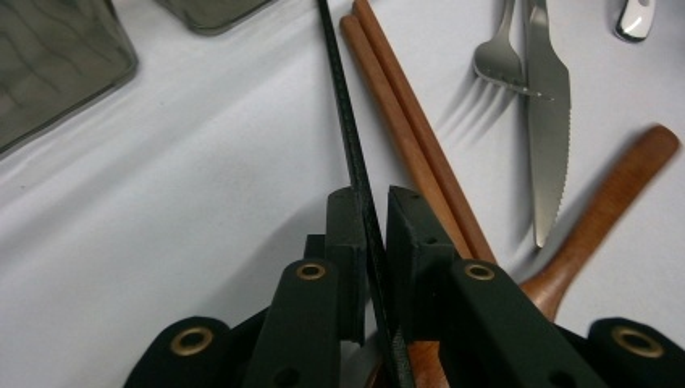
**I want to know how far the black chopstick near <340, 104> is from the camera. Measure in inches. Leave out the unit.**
5.5

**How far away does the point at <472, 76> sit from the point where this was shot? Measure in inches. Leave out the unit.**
6.3

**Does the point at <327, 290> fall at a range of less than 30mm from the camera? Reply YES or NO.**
NO

